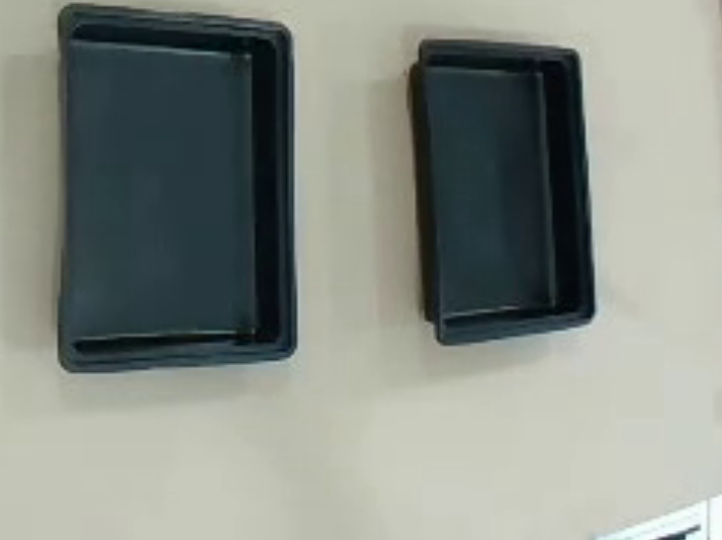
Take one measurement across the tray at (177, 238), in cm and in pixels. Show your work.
True size: about 12.8 cm
Edge pixels: (65, 189), (292, 189)
Size in the image = 292 - 65 = 227 px
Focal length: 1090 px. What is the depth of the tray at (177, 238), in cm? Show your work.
Depth = focal length * true size / size in the image = 1090 * 12.8 / 227 = 61.5 cm
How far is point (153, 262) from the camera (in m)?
0.603
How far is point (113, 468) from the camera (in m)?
0.590
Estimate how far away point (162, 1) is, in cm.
60.7
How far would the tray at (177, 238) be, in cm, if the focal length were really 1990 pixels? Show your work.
Depth = focal length * true size / size in the image = 1990 * 12.8 / 227 = 112.2 cm
